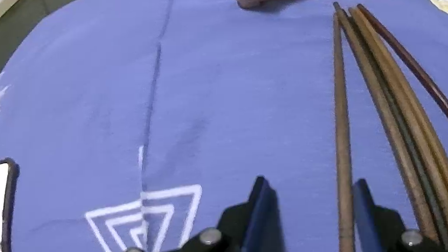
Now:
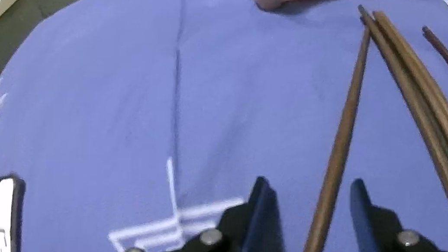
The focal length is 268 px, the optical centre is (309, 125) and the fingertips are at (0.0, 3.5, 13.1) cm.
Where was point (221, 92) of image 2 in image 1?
[192, 87]
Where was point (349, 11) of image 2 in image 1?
[326, 8]
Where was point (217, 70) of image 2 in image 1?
[192, 66]
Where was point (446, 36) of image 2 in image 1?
[422, 33]
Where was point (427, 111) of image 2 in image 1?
[393, 107]
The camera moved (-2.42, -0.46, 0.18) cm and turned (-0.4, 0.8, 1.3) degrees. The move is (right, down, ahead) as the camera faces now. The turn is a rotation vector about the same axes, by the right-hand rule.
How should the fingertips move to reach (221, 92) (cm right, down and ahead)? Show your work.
Same point in image 1: (192, 87)
Lens distortion: too large to triangulate
Depth by eye ≈ 15.6 cm
Right of the camera ≈ -5.4 cm
Down from the camera ≈ -2.0 cm
Offset = (right, down, depth) - fingertips = (-5.4, -2.0, 15.6) - (0.0, 3.5, 13.1) = (-5.4, -5.5, 2.5) cm
Between the fingers? no
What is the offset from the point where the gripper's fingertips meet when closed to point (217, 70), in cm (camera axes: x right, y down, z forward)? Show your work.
Same point in image 1: (192, 66)
Lens distortion: too large to triangulate
Depth by eye ≈ 16.6 cm
Right of the camera ≈ -6.0 cm
Down from the camera ≈ -3.6 cm
Offset = (right, down, depth) - fingertips = (-6.0, -3.6, 16.6) - (0.0, 3.5, 13.1) = (-6.0, -7.1, 3.5) cm
Between the fingers? no
